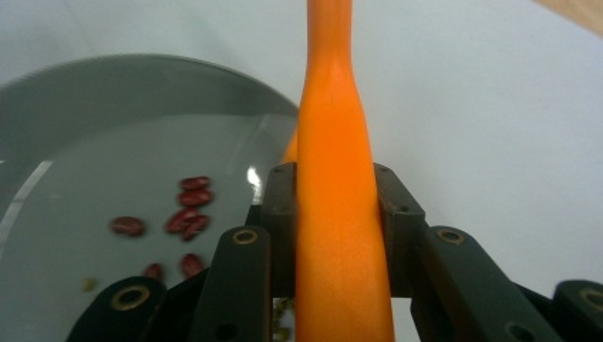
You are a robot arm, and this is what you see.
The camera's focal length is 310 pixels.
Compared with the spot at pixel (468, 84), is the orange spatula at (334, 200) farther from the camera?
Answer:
no
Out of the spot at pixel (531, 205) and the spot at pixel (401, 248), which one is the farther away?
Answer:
the spot at pixel (531, 205)
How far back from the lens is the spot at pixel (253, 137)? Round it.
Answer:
~17 cm
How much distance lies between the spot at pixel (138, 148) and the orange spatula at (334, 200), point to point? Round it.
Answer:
~13 cm
